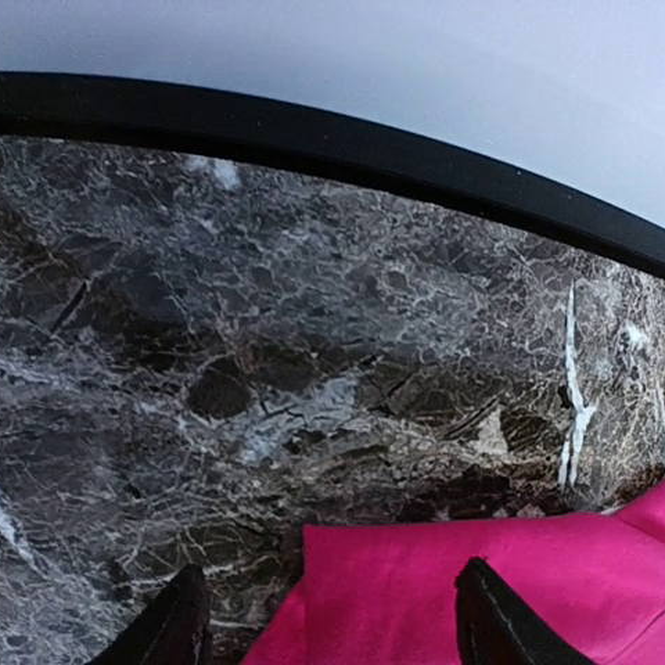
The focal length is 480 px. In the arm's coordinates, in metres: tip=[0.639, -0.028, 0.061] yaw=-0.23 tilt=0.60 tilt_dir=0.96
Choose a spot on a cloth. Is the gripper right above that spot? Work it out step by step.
Cloth: pixel (635, 585)
Going straight down, the gripper lands at: (305, 544)
Error right in the image ~ 0.119 m
Error up in the image ~ -0.036 m
Image right, in the arm's axes = (cos(yaw), sin(yaw)) = (cos(-0.23), sin(-0.23)) = (0.974, -0.228)
Image up, in the arm's axes = (-sin(yaw), cos(yaw)) = (0.228, 0.974)
Move = error right * image right + error up * image up = 0.119 * (0.974, -0.228) + (-0.036) * (0.228, 0.974) = (0.108, -0.062) m
Target = tip + move = (0.639, -0.028) + (0.108, -0.062) = (0.747, -0.090) m
Length of the move = sqrt(0.108**2 + (-0.062)**2) = 0.125 m
Lined up (within 0.02 m)? 0.125 >= 0.02, so no
